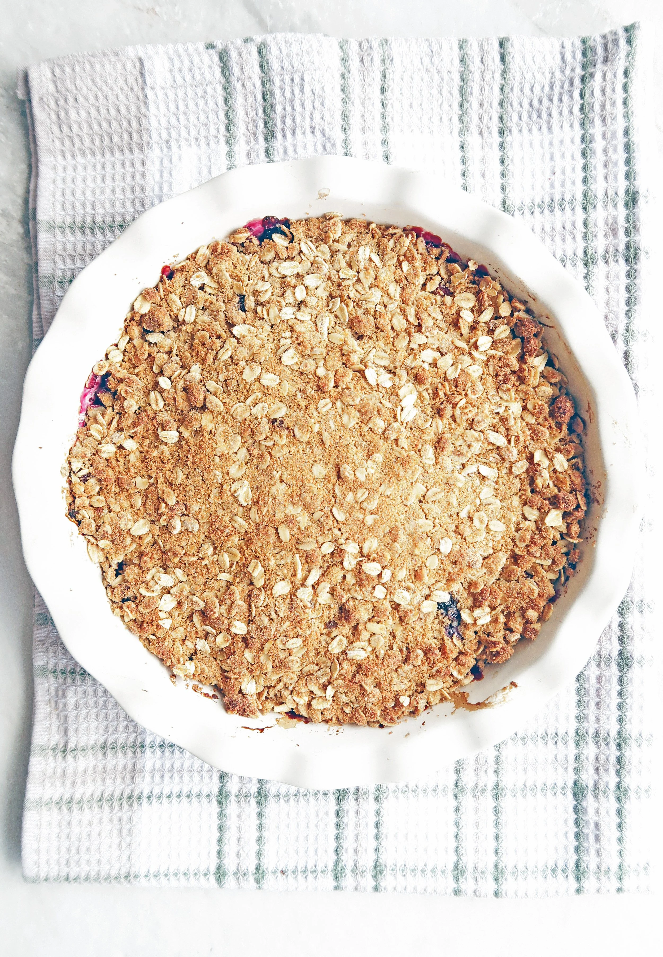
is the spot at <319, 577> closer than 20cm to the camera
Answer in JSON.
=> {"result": false}
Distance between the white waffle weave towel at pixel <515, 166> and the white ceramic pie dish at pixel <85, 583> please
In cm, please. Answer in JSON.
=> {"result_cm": 29.0}
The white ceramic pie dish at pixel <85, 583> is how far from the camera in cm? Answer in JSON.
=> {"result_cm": 36.2}
